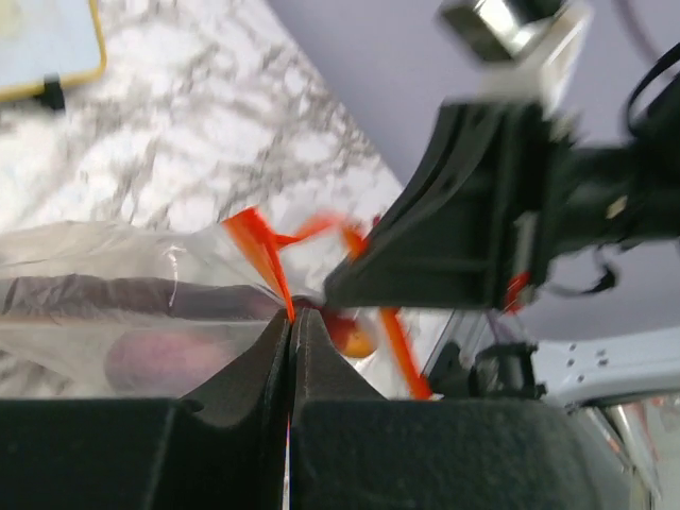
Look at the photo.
Need depth of the spot at (289, 222) from the camera. Answer in inches. Format: JSON
Answer:
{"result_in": 22.5}
Guess how far the spot at (391, 388) is from the lens. Answer in inches. Format: JSON
Answer:
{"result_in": 22.6}
Please tell me the depth of the spot at (308, 283) as seen from the camera. Answer in inches. Format: JSON
Answer:
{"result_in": 21.8}
So how far away from us is the spot at (658, 201) in this picture? Answer in inches. Format: JSON
Answer:
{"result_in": 9.3}
Looking at this photo, what's the depth of the spot at (633, 224)? Answer in inches. Format: JSON
Answer:
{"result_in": 9.4}
distance from camera to the spot at (359, 294)? Answer in inches. Format: JSON
Answer:
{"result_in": 8.9}
camera to the spot at (523, 370) distance pls
Answer in inches. Format: JSON
Answer:
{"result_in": 20.1}
